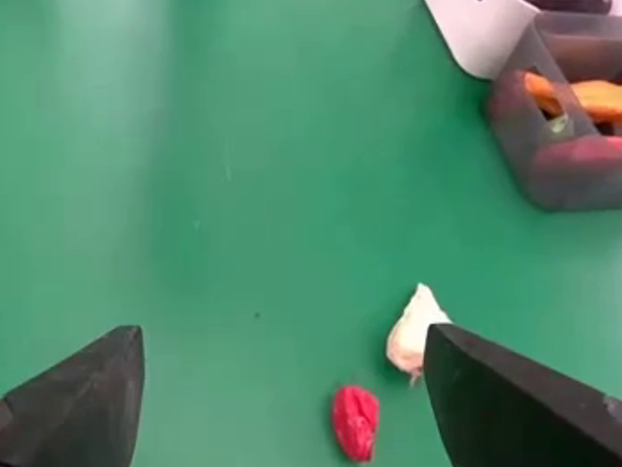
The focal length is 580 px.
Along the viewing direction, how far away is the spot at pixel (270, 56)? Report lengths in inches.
19.6 inches or so.

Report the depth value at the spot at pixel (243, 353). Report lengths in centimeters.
Around 34.3 centimeters.

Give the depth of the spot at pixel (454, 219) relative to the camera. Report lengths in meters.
I'd estimate 0.454 meters.

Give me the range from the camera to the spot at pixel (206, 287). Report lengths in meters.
Looks like 0.358 meters.

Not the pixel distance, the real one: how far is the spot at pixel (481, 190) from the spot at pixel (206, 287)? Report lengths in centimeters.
Estimated: 24.3 centimeters.

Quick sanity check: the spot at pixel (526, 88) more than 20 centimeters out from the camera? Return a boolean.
True

